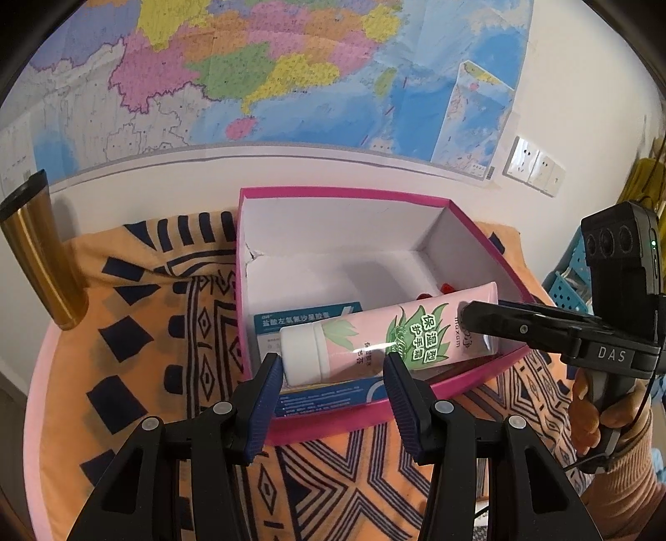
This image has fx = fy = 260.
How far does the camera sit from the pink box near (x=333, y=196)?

281 mm.

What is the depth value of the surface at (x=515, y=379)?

258 mm.

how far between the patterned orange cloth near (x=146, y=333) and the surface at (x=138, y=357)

31 mm.

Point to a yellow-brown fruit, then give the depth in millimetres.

I don't see the yellow-brown fruit anywhere in the frame.

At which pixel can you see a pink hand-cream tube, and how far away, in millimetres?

(x=400, y=337), 131 mm

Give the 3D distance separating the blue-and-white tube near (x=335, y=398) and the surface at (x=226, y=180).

I can't spot any blue-and-white tube.

